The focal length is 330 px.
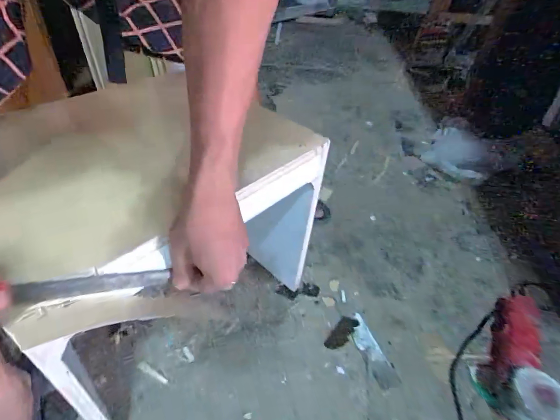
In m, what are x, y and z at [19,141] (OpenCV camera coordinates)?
(-0.439, -0.115, 0.511)

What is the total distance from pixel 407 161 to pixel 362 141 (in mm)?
199

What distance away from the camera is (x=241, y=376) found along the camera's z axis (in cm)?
61.8

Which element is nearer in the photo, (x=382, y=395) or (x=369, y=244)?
(x=382, y=395)

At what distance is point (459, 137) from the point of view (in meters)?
1.151

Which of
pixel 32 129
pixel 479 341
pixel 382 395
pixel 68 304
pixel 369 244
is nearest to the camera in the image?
pixel 68 304

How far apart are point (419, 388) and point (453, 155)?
76.5 cm

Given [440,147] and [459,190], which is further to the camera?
[440,147]

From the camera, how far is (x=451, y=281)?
81.9cm

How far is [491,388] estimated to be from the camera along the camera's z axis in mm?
621

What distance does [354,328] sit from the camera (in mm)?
728

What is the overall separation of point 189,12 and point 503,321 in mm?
814

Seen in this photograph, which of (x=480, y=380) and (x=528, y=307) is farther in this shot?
(x=528, y=307)

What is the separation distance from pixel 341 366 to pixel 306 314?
0.405 ft

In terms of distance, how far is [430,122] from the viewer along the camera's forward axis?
50.94 inches

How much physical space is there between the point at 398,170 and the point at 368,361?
70.6cm

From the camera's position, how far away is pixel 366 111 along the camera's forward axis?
141.5cm

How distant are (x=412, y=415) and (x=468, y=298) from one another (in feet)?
0.996

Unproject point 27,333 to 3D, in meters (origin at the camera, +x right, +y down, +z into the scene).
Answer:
(-0.216, 0.105, 0.270)

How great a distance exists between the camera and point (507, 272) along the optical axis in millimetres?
828

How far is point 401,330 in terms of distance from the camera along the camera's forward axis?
732 mm

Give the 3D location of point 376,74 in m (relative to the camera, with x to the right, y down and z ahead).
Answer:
(0.425, -0.610, 1.479)

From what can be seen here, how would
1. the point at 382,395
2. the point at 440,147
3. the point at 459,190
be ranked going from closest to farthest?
the point at 382,395, the point at 459,190, the point at 440,147
